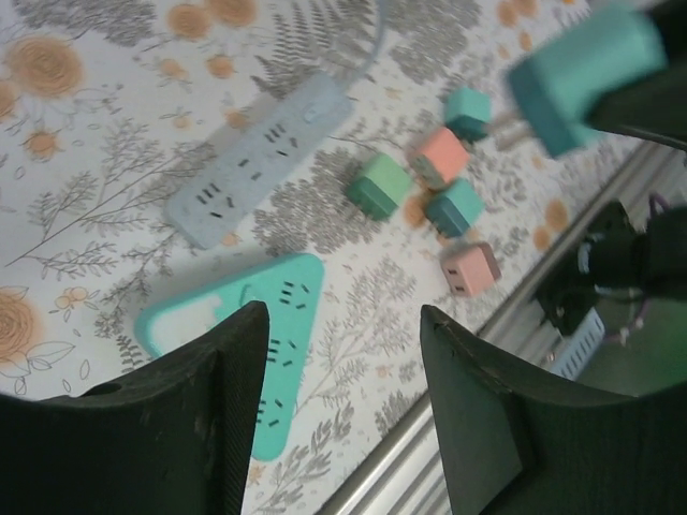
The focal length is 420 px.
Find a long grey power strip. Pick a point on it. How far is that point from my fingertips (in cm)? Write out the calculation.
Where the fingertips would meet: pixel (342, 311), depth ≈ 14.9 cm
Long grey power strip: pixel (206, 209), depth ≈ 29.1 cm
Ahead = object depth - fingertip depth = 29.1 - 14.9 = 14.2 cm
Right of the fingertips ≈ -9.3 cm
Down from the fingertips ≈ -5.2 cm
Total distance = √(ahead² + right² + down²) = √(14.2² + (-9.3)² + (-5.2)²) = 17.8 cm
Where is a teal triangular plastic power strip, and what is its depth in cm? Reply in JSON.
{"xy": [287, 283], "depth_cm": 30.5}
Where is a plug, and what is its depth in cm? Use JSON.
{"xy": [614, 48], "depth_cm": 14.1}
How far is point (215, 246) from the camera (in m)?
0.32
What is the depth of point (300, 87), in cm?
33.1
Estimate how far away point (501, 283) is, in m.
0.45
